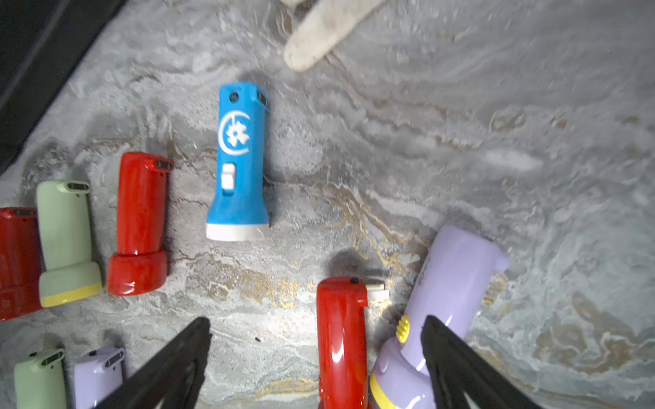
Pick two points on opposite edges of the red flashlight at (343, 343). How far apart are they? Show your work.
True span ≈ 3.6 cm
Edges: (318, 343), (366, 343)
Span in pixels = 366 - 318 = 48 px
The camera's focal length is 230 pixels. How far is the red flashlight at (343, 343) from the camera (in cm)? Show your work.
Distance from the camera = focal length · true span / span in pixels = 230 · 3.6 / 48 = 17.2 cm
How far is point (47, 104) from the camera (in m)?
0.27
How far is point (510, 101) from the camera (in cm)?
16.1
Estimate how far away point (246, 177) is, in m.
0.18
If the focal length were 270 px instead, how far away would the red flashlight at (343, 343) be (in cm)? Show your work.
Distance from the camera = focal length · true span / span in pixels = 270 · 3.6 / 48 = 20.2 cm
